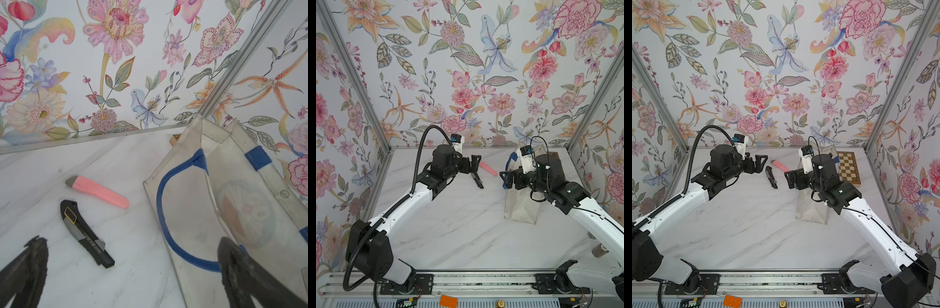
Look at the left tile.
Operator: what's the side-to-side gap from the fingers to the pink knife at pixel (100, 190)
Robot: left by 8.1 cm
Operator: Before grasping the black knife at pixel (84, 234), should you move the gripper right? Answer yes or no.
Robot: no
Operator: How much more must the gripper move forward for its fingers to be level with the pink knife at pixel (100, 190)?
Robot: roughly 26.9 cm
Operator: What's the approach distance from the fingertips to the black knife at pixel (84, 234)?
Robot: roughly 17.1 cm
